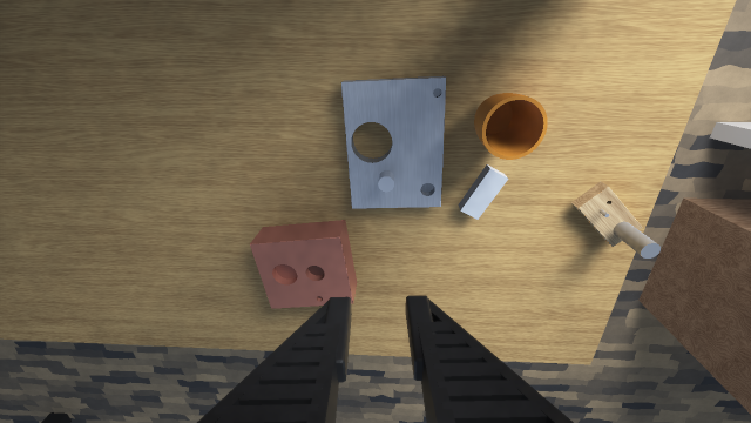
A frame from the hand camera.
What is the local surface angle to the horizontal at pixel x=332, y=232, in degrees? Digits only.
89
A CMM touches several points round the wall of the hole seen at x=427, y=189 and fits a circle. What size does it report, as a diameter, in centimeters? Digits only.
1.9
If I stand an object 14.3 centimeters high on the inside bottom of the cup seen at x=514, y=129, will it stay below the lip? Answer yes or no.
no
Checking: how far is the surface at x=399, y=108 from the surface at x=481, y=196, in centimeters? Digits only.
16.4
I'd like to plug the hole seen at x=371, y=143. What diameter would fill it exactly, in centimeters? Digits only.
5.3
